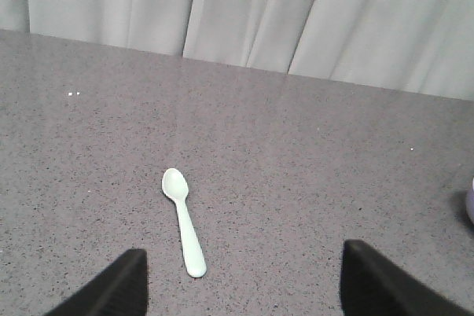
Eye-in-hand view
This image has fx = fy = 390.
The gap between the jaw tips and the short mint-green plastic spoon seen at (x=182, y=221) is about 35 cm.
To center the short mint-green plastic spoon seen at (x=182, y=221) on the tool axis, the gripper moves 7 cm left and 15 cm down.
